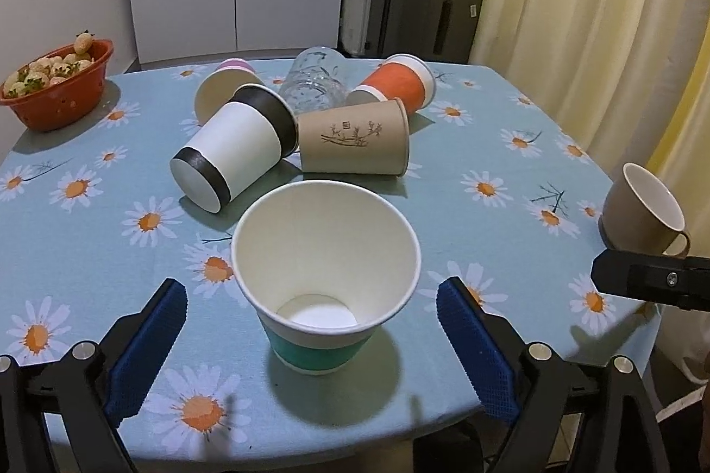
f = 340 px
Prompt: In the real world, how wide is the brown kraft cup near <359, 138>? Reply in plain English.
Response: Roughly 5.6cm.

Prompt: Please estimate the real-world length of the brown kraft cup near <359, 138>, taking its longest visible dimension. Reply in plain English.
Response: Roughly 8.8cm.

Prompt: Ranking the brown kraft cup near <359, 138> and the orange cup near <404, 76> by distance from the camera, which comes out farther? Reply in plain English.
Response: Farther: the orange cup

